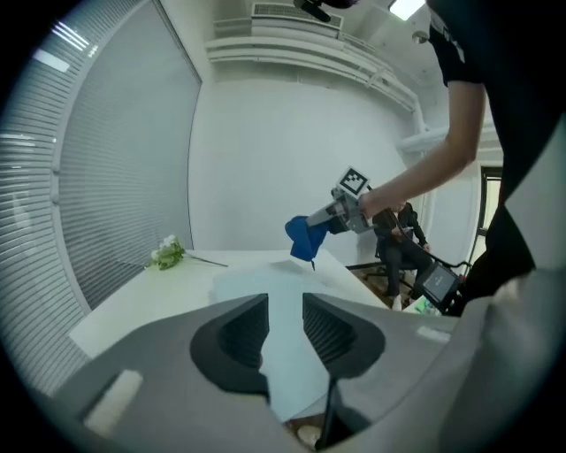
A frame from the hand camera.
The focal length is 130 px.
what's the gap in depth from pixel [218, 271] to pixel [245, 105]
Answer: 564 millimetres
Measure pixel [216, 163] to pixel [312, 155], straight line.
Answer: 924 millimetres
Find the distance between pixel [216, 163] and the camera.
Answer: 1060 millimetres
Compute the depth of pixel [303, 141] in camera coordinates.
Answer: 1178 millimetres
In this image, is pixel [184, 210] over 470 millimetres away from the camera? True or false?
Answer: true
